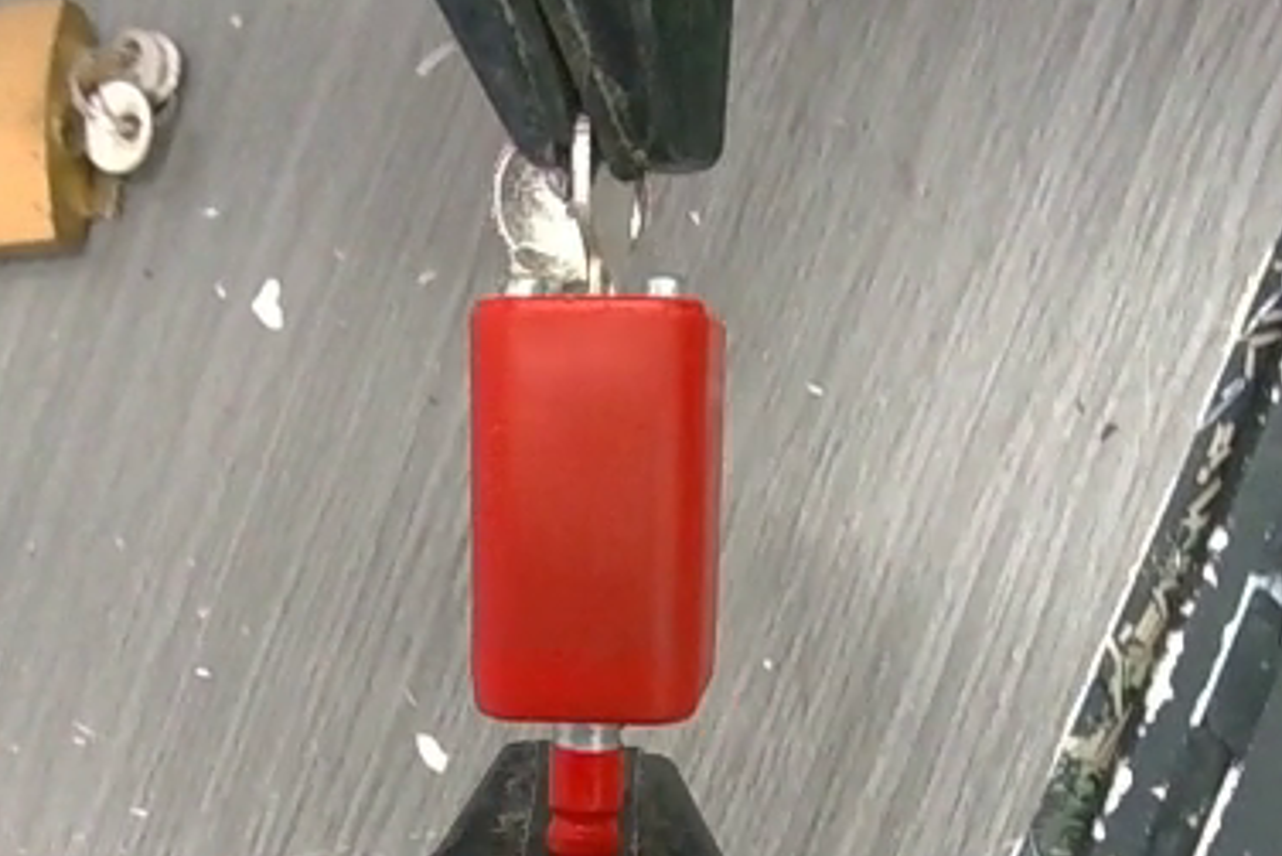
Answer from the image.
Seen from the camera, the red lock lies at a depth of 9.4cm.
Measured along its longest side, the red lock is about 3.0cm.
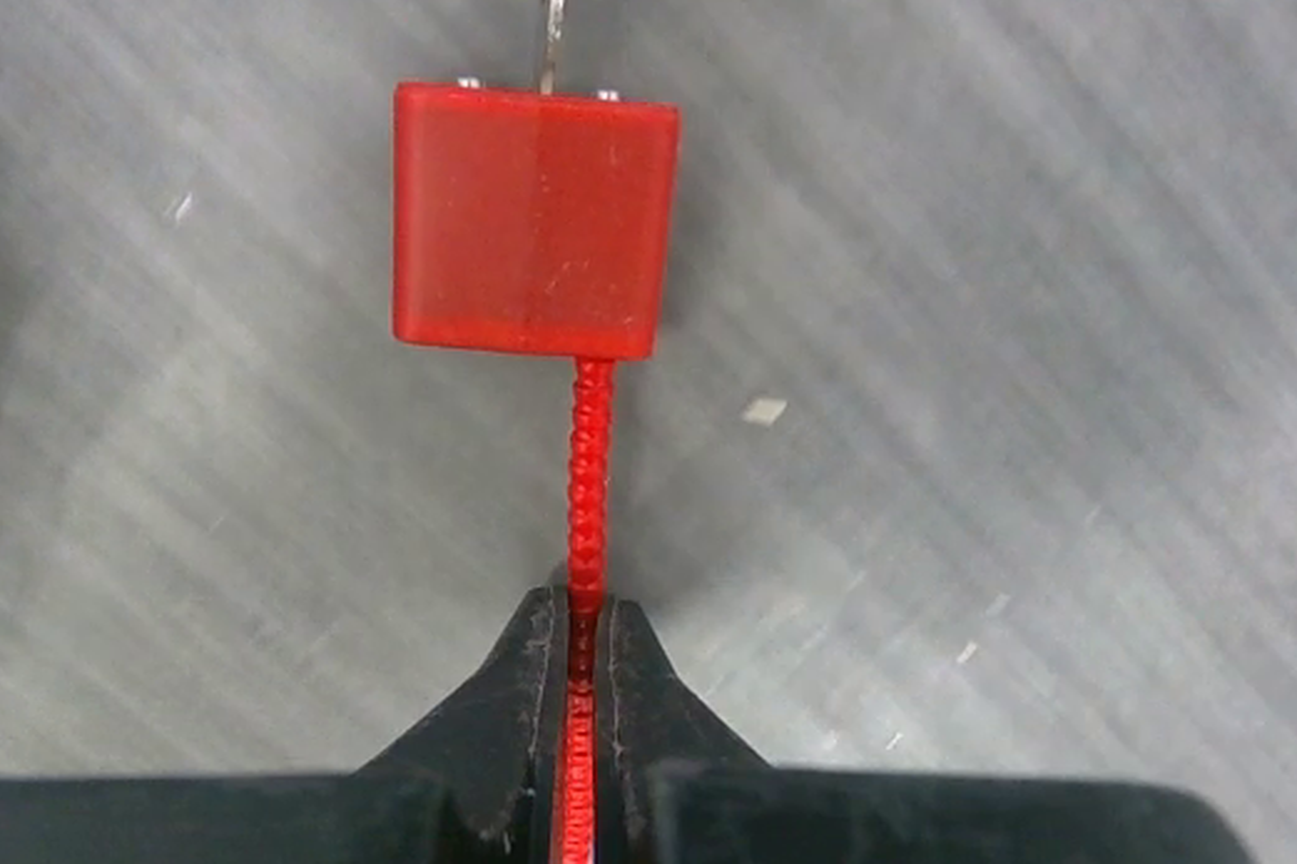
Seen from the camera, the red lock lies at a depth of 11.2cm.
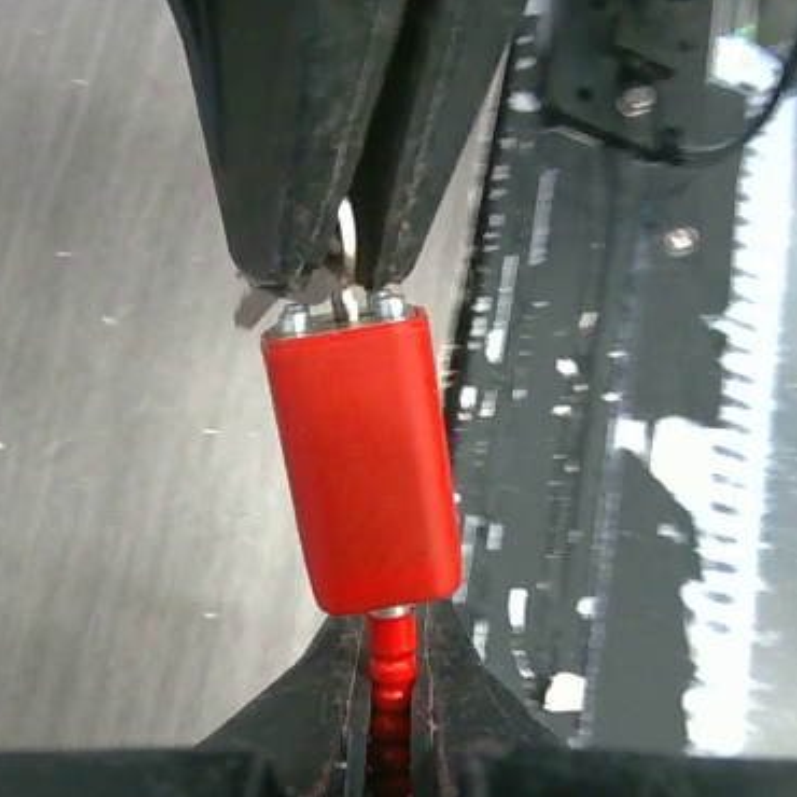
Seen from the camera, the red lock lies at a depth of 8.5cm.
